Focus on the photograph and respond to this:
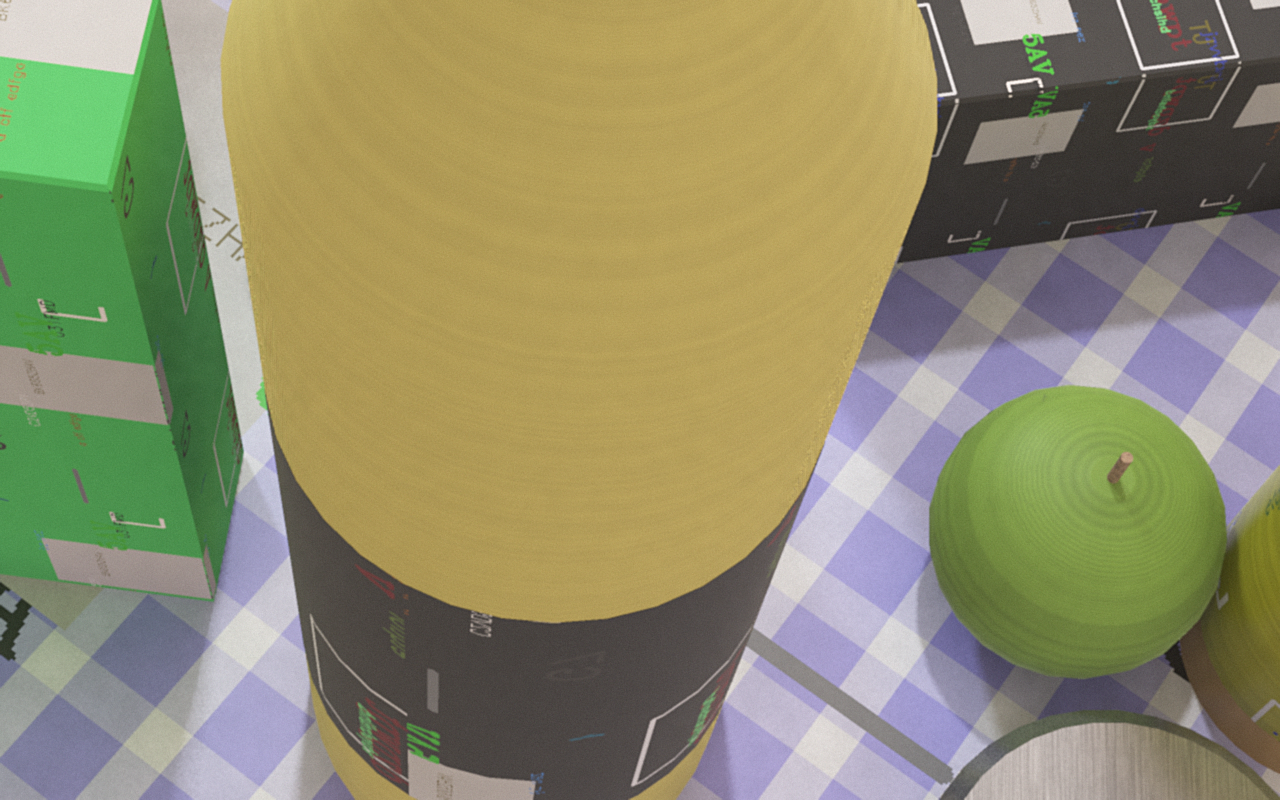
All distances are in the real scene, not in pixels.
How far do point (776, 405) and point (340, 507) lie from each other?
0.239 feet

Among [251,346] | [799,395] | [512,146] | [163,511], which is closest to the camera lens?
[512,146]

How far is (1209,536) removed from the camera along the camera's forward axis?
1.500ft

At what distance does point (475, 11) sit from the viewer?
0.230 metres

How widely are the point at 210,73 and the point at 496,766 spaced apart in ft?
0.725

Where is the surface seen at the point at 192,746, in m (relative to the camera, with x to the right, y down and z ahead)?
(-0.094, 0.073, 0.470)

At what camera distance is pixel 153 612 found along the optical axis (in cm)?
48.2

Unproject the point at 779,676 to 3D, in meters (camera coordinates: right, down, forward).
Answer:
(0.030, 0.060, 0.488)

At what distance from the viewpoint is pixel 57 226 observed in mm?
338

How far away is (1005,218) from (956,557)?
0.325ft

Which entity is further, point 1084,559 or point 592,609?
point 1084,559

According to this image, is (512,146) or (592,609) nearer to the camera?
(512,146)

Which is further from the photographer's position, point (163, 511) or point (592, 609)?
point (163, 511)

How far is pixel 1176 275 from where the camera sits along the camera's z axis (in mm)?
540

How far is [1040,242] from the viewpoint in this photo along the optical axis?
0.540m

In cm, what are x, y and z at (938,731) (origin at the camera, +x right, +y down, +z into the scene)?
(6.5, 7.2, 48.6)

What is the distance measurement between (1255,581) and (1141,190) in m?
0.112

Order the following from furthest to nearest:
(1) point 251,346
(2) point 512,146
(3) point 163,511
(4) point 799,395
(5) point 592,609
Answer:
(1) point 251,346 → (3) point 163,511 → (5) point 592,609 → (4) point 799,395 → (2) point 512,146

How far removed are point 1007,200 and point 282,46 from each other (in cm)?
29.0

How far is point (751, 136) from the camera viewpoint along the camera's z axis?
0.241 m

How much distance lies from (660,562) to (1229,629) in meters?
0.202

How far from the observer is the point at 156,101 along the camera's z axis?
351 mm

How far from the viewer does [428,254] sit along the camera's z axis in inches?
9.75
